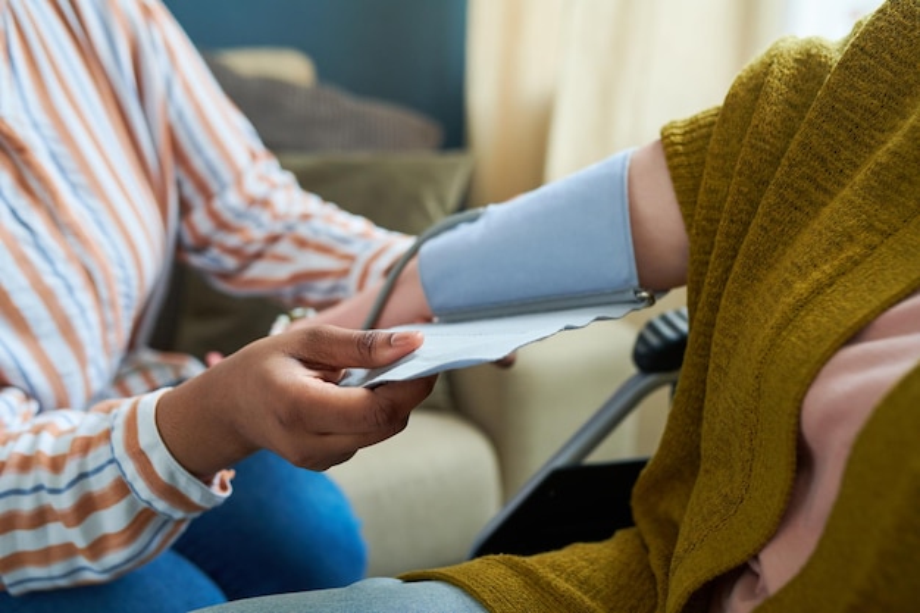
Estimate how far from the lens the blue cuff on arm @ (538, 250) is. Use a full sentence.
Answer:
The range from the camera to the blue cuff on arm @ (538, 250) is 93.8 centimetres.
